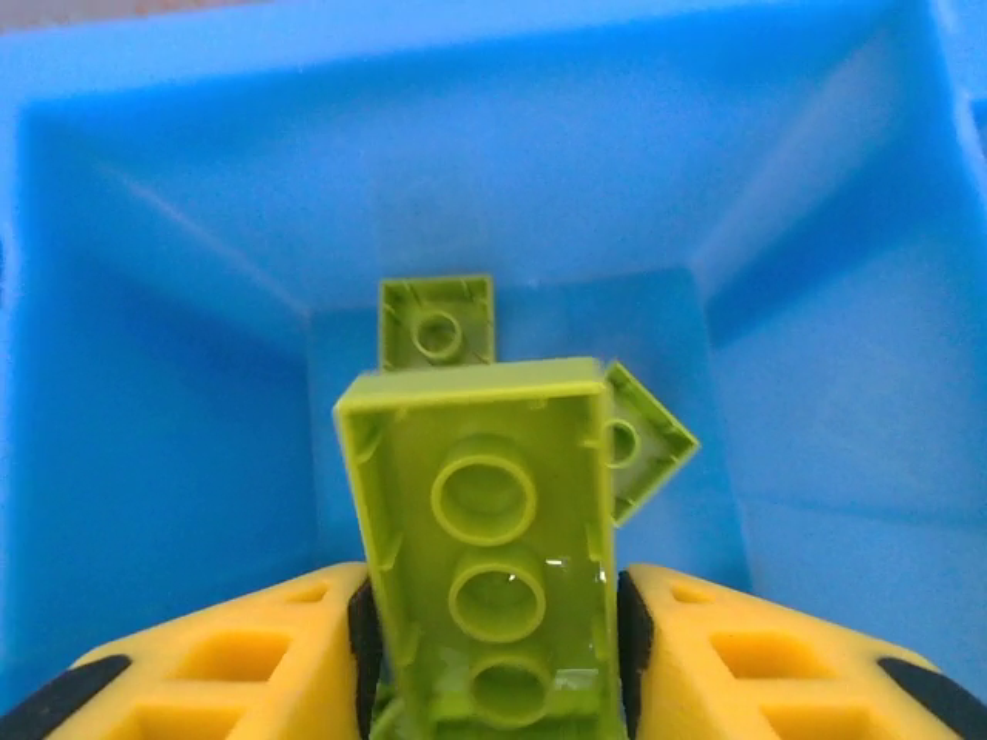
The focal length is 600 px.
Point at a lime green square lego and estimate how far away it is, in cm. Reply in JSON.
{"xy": [437, 319], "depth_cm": 16.9}
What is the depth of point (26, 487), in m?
0.08
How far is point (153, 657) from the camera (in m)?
0.06
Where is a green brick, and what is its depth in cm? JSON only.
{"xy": [653, 446], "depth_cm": 16.1}
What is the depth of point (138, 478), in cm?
10.3
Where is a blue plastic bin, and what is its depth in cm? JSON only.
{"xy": [720, 196], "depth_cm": 14.4}
